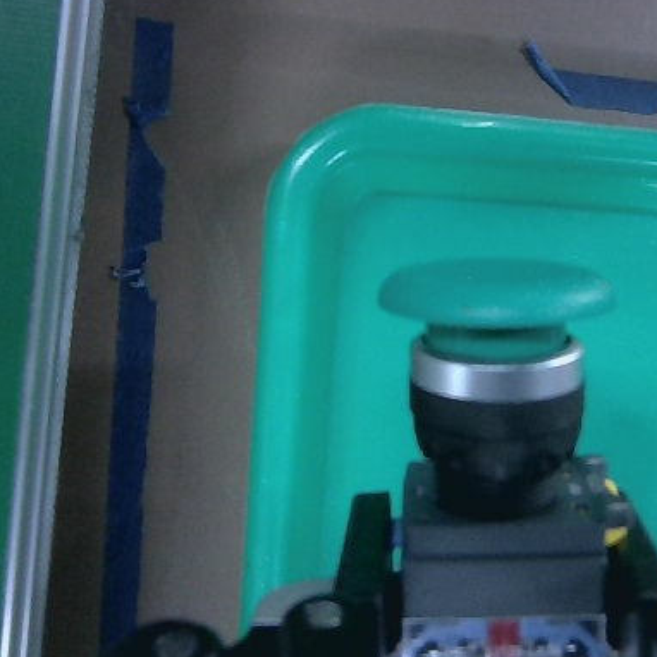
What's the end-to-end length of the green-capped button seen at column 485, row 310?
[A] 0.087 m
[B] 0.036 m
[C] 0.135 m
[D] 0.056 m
B
